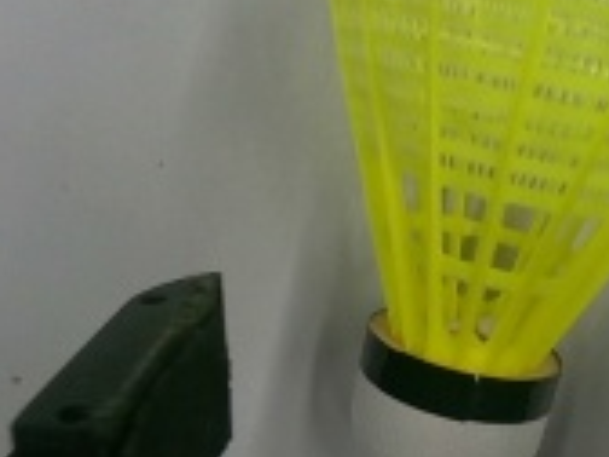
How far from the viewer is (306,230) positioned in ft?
0.43

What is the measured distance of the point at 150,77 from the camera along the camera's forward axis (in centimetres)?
13.7

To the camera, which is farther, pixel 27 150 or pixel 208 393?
pixel 27 150

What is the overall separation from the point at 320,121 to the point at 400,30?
1.85 inches

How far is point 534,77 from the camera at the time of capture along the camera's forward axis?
81 mm

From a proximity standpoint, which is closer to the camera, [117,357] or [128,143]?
[117,357]

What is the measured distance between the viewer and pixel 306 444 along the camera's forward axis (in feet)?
0.42

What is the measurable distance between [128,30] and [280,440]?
73 millimetres

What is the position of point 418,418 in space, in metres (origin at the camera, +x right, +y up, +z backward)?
(0.015, -0.024, -0.099)

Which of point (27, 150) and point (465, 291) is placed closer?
point (465, 291)

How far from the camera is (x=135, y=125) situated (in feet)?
0.45

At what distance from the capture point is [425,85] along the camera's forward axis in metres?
0.09

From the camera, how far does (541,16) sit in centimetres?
7.8

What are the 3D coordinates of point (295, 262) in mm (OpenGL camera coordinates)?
(-1, -6, -131)

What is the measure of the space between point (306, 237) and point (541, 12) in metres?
0.06

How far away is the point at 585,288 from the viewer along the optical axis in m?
0.10

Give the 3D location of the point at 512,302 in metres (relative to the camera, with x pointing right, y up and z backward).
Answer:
(0.026, -0.009, -0.094)

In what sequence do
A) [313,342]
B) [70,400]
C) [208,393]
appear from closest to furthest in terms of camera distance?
[70,400], [208,393], [313,342]

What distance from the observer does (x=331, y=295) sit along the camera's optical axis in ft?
0.42

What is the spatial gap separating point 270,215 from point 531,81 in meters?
0.06

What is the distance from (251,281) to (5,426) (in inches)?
1.88

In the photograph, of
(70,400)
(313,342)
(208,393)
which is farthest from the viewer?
(313,342)

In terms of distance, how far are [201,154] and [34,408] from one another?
0.234 feet
